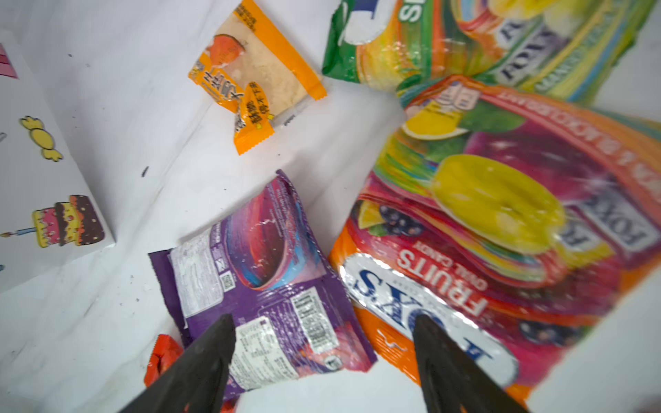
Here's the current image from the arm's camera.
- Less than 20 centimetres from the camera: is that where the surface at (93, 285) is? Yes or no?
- no
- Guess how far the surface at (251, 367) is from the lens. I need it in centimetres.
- It's 16.6 centimetres away.
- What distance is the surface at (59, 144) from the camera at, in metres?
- About 0.226 metres from the camera.
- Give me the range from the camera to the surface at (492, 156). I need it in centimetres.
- Depth: 10.1 centimetres.
